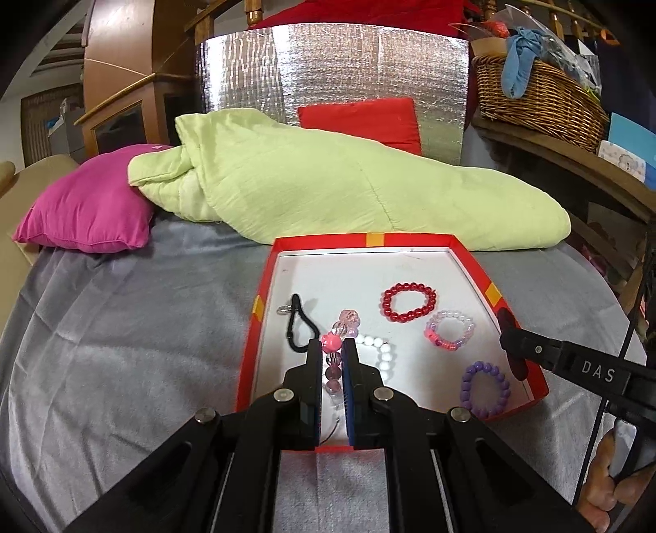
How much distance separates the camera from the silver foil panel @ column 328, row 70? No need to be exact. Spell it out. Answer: sixty-five centimetres
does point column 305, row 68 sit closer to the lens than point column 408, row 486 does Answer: no
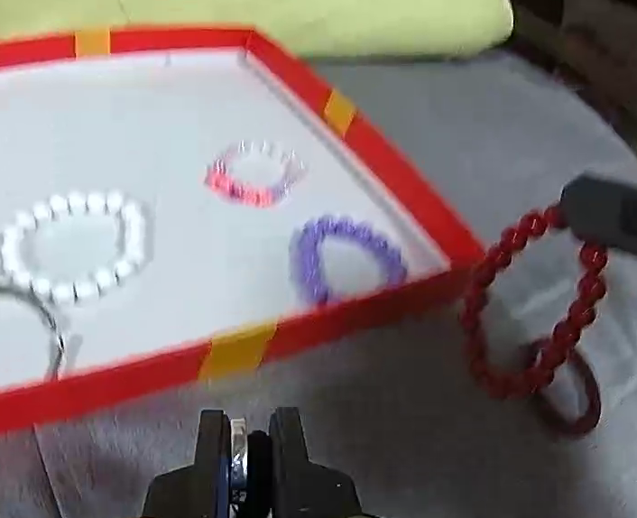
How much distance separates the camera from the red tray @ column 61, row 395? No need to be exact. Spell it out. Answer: sixteen centimetres
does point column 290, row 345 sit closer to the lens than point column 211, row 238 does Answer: yes
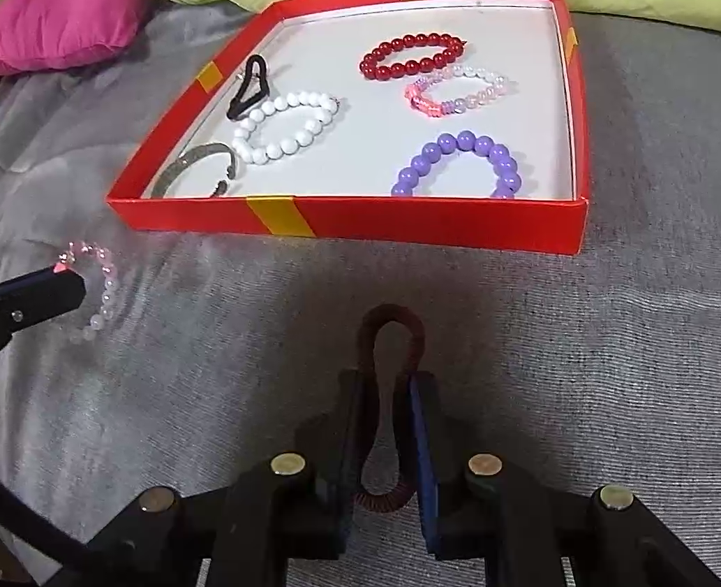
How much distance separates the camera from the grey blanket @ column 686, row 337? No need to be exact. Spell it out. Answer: thirteen centimetres
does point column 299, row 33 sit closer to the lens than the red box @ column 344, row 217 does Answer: no
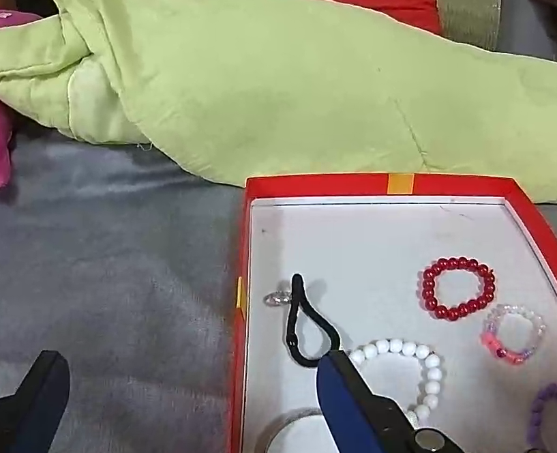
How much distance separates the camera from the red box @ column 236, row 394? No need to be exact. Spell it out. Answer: twenty-two centimetres
